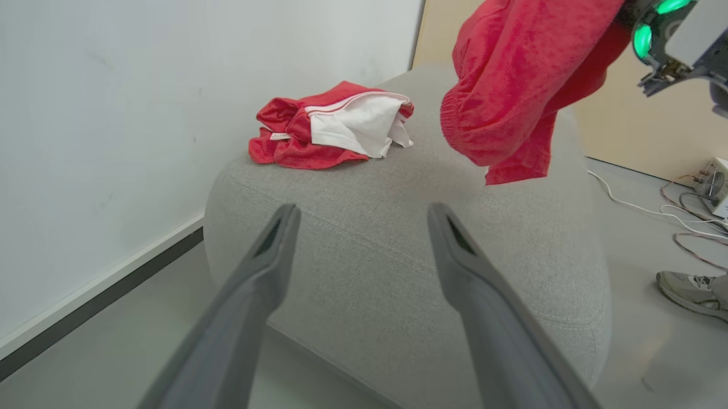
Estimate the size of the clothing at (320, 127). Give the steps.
Actual span ≈ 24.6 cm
Endpoints: (250, 141), (412, 110)
Span in the image = √((412 − 250)² + (141 − 110)²) = 165 px
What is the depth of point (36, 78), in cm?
38.8
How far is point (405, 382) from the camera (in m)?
0.39
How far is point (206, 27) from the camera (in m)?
0.58
